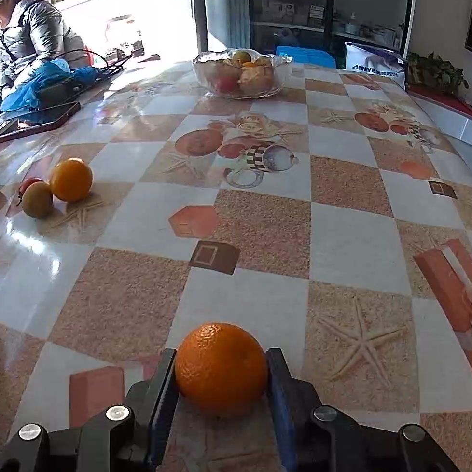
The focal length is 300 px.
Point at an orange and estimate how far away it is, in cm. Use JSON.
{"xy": [220, 367], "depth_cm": 9.6}
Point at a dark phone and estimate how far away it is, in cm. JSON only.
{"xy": [46, 119], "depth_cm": 31.1}
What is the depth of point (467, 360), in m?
0.116
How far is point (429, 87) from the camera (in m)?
1.277
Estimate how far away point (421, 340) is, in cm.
12.7
